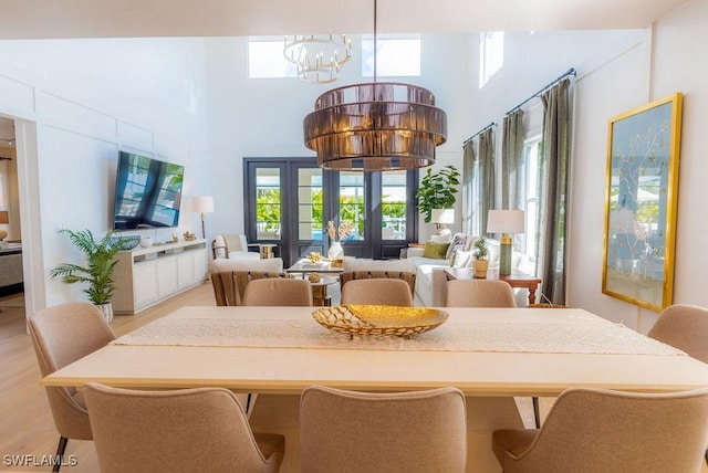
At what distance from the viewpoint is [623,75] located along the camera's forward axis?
3127 mm

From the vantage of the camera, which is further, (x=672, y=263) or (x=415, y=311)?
(x=672, y=263)

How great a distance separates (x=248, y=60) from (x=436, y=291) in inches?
246

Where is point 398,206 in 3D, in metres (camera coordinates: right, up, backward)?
(0.94, 0.64, -8.37)

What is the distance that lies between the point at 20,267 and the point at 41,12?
480 cm

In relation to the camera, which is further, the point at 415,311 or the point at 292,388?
the point at 415,311

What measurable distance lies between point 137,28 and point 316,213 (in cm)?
557

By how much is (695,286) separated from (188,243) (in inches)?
249

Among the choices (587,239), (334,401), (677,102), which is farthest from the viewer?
(587,239)

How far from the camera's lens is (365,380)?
4.36ft

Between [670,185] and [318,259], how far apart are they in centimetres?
406

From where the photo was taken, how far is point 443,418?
41.7 inches

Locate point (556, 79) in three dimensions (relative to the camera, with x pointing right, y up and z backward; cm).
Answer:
(202, 157, -398)

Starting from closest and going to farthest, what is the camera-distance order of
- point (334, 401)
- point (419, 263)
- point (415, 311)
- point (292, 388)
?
point (334, 401) → point (292, 388) → point (415, 311) → point (419, 263)

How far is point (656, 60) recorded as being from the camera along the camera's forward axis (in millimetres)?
2793

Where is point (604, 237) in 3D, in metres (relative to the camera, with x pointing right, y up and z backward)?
(2.05, 0.00, -3.29)

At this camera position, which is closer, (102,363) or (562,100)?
(102,363)

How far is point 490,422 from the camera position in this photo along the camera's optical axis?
1744 mm

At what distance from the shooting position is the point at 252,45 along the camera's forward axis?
26.6 feet

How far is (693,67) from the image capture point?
8.15 feet

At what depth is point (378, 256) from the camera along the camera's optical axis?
8414 mm

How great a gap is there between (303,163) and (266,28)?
5.26 meters

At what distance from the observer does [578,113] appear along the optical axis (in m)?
3.77
